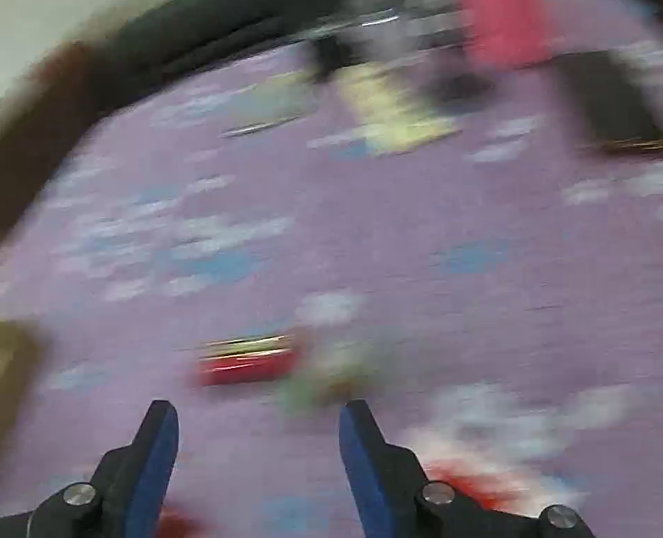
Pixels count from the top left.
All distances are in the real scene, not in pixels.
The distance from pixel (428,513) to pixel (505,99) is 335 millimeters.
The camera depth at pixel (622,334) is 169 millimeters.
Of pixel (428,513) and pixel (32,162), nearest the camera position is pixel (428,513).
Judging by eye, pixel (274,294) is 270 millimeters from the camera.
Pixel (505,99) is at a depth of 317 millimeters.
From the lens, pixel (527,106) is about 300 millimeters away.
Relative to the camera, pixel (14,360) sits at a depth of 294 millimeters.
